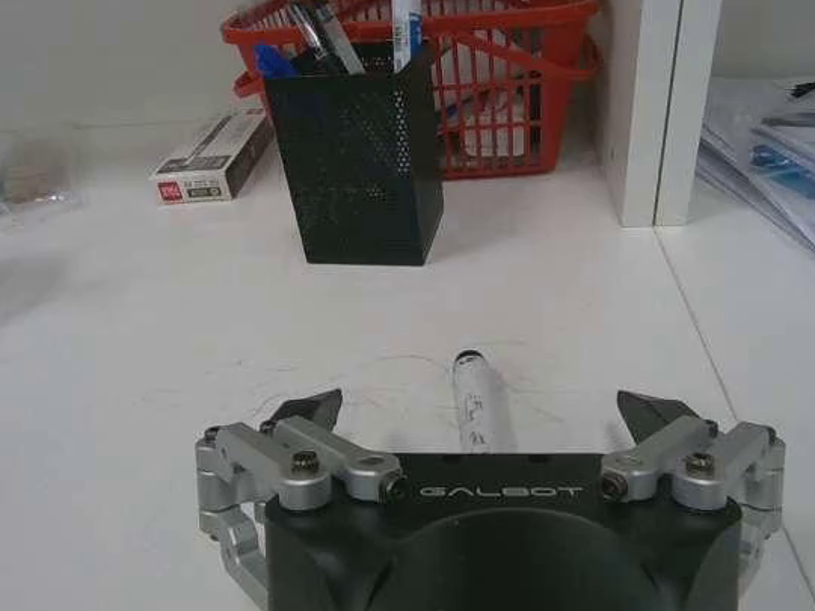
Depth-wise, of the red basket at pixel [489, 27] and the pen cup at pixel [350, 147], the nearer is the pen cup.
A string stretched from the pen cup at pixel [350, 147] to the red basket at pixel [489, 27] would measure 12 cm.
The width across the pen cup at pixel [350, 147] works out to 9 cm.
